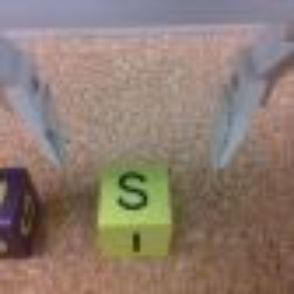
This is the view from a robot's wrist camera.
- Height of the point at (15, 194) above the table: 3.5 centimetres.
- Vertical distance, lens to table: 18.5 centimetres.
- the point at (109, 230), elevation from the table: 3.0 centimetres.
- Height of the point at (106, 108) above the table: 0.0 centimetres.
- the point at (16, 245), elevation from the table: 1.6 centimetres.
